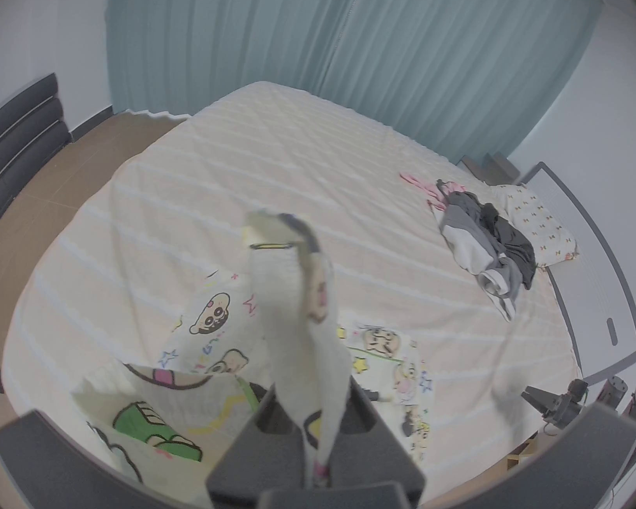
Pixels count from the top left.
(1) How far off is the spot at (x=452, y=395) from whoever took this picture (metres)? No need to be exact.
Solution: Roughly 0.27 m.
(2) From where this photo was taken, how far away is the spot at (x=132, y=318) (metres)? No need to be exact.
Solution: Roughly 0.19 m.
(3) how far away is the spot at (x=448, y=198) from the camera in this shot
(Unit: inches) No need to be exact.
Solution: Roughly 24 in.
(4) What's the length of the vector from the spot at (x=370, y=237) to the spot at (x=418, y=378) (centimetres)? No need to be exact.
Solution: Roughly 27 cm.
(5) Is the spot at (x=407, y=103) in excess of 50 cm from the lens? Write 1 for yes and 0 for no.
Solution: 1
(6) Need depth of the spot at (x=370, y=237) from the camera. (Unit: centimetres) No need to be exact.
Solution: Roughly 41 cm.
